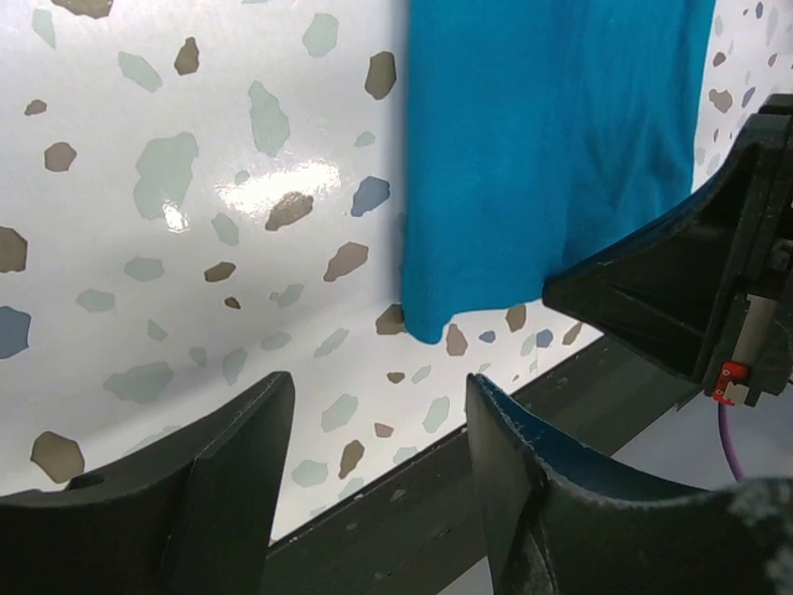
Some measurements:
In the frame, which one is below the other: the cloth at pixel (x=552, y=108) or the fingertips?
the fingertips
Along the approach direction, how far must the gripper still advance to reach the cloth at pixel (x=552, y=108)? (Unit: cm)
about 12.6 centimetres
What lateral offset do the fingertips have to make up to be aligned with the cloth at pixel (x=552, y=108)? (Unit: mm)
75 millimetres to the right
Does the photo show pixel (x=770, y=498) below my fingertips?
yes
